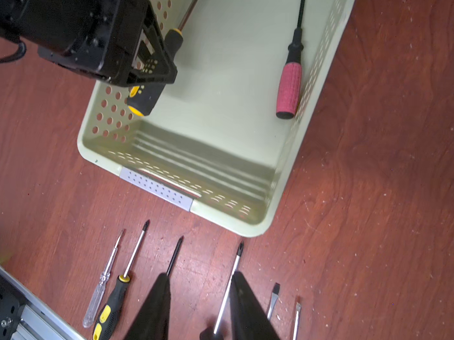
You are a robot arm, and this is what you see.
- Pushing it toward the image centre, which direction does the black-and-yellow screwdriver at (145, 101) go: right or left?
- Right
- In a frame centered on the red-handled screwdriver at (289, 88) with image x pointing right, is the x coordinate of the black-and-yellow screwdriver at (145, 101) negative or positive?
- Negative
